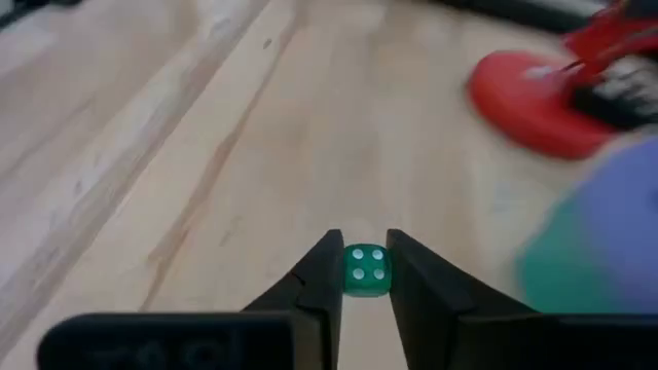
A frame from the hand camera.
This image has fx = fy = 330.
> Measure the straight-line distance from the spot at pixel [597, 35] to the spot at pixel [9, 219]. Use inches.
17.5 in
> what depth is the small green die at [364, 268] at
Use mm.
94 mm
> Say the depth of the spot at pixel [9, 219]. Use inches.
7.3 in
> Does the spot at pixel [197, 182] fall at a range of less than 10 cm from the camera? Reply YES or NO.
NO
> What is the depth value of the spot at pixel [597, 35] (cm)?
28.2 cm
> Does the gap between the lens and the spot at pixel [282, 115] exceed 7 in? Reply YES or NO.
YES
